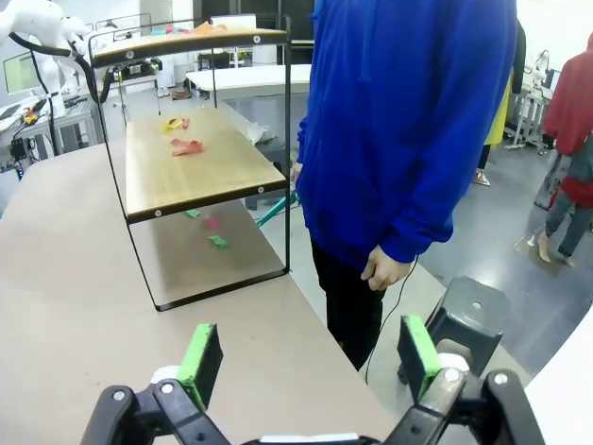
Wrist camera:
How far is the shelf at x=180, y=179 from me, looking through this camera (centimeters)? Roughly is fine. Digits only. 43
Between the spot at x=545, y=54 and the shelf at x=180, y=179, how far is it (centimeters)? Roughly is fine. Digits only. 466
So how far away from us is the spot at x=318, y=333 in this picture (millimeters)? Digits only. 428
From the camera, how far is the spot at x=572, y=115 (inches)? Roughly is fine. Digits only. 52
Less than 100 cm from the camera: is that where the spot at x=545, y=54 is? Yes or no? no
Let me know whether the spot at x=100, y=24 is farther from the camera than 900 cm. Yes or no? no
